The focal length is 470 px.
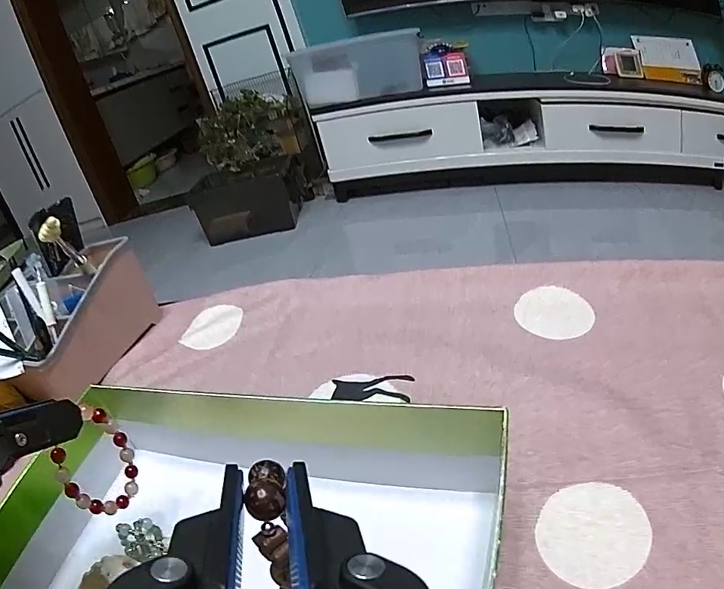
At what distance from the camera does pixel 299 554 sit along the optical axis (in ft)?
0.263

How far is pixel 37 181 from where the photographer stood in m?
2.298

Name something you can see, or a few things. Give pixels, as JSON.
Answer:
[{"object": "dark brown wood bead bracelet", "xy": [268, 500]}]

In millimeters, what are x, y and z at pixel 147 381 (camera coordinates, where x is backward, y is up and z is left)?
(-397, -79, 199)

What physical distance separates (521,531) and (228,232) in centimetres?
171.2

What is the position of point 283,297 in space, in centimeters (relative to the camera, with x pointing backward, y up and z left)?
(-46.7, -0.2, 7.9)

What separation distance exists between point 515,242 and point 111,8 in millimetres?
3883

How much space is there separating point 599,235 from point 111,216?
249.1cm

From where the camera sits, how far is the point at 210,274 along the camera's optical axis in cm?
160.7

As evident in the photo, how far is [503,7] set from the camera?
62.10 inches

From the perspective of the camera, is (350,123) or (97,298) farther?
(350,123)

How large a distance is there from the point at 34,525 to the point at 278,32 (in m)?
1.994

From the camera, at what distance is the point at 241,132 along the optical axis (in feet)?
5.898

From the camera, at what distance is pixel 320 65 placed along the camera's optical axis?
1.560 m

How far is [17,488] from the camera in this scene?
212 mm

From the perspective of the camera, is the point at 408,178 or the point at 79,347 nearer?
the point at 79,347

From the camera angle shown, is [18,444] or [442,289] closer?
[18,444]

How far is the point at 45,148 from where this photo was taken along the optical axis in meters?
2.162
